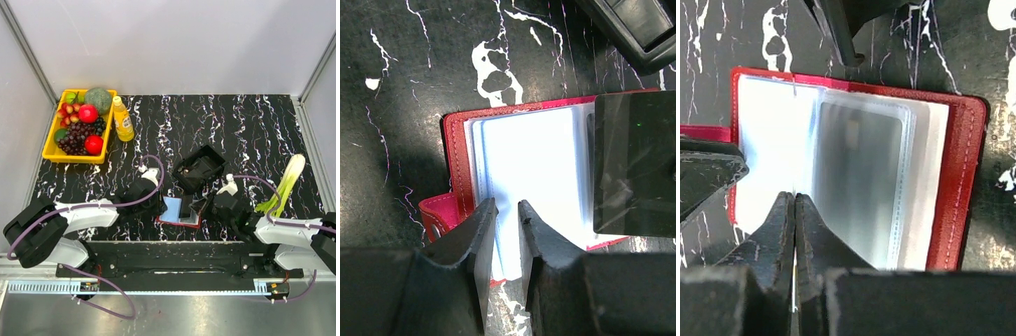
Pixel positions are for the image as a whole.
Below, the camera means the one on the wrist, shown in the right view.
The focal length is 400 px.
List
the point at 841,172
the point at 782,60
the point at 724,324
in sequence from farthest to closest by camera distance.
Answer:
1. the point at 782,60
2. the point at 841,172
3. the point at 724,324

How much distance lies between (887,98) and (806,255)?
0.296ft

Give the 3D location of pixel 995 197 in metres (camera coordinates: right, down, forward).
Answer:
(0.053, 0.011, 0.149)

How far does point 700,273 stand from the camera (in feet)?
0.11

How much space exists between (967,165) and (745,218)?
142mm

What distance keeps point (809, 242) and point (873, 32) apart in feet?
0.36

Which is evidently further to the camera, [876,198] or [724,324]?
[876,198]

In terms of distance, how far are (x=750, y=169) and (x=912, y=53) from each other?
0.12 m

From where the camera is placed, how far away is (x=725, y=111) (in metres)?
0.26

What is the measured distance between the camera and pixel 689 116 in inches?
11.74

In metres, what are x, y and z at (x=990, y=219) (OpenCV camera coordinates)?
(0.052, 0.019, 0.152)

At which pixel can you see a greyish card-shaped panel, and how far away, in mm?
(862, 171), 156 mm

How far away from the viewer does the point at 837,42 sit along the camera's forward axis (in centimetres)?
13.0

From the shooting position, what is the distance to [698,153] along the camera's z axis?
0.21 m

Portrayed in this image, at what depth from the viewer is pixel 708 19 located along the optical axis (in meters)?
0.26

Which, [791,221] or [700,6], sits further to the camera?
[700,6]

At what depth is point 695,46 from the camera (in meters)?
0.28

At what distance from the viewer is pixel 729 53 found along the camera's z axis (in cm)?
24.9
